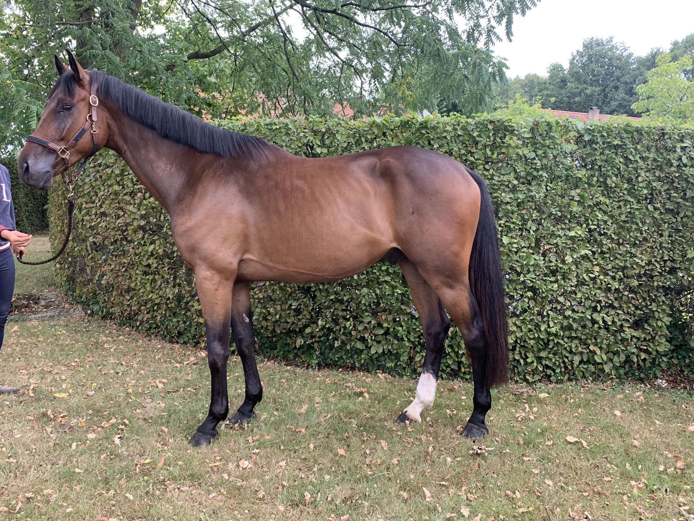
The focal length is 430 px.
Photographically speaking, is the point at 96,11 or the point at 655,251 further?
the point at 96,11

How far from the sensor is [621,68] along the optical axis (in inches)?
1636

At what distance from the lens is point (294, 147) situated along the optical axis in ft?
15.6

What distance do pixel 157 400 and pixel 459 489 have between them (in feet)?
9.12

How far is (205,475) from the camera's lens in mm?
2783

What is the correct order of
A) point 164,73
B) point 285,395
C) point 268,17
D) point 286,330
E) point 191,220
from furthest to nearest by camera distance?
point 268,17, point 164,73, point 286,330, point 285,395, point 191,220

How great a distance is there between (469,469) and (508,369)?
855mm

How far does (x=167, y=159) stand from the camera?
3.23m

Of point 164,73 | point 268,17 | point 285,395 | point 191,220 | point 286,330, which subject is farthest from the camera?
point 268,17

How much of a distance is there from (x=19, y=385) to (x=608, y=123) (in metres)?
6.35

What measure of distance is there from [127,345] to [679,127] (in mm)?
6842

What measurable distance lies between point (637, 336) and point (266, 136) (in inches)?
178

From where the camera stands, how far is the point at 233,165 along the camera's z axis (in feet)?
10.7

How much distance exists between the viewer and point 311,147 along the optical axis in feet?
15.8

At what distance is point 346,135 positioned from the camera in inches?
182

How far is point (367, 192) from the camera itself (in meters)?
3.16

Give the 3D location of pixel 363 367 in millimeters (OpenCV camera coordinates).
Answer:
(193, 1231, 4945)

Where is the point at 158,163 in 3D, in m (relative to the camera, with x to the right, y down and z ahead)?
(-1.41, -0.73, 3.23)

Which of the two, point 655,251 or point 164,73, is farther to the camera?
point 164,73

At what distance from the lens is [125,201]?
585cm

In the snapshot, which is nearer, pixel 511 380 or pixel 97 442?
pixel 97 442

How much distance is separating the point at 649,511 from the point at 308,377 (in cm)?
311

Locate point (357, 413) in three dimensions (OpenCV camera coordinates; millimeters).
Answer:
(91, 1352, 3811)
